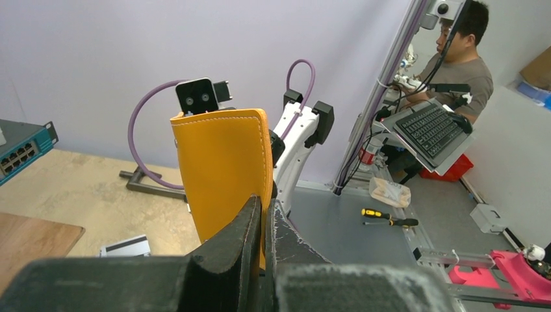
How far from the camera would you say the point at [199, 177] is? 16 cm.
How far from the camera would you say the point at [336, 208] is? 94 cm.
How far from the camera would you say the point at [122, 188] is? 81 cm.
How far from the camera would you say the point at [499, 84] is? 247 cm.
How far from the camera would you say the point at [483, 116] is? 265 cm.
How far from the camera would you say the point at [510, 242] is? 224 cm.
